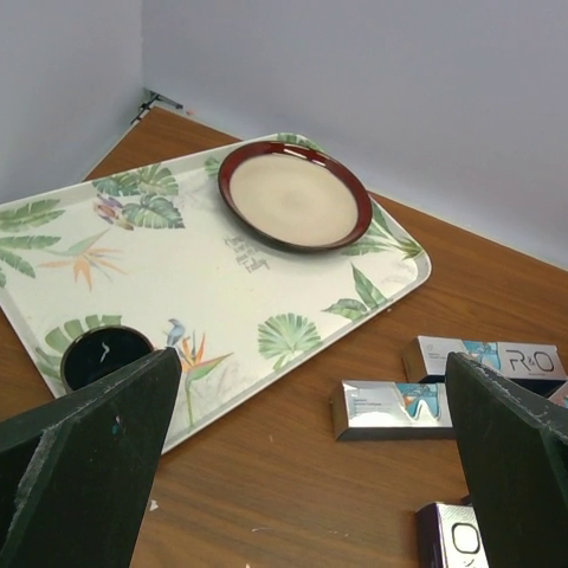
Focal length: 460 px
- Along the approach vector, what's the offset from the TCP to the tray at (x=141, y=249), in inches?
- The tray at (x=141, y=249): 11.0 inches.
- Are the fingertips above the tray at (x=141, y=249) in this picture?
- No.
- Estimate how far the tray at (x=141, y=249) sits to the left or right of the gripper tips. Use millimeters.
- Probably 199 millimeters to the left.
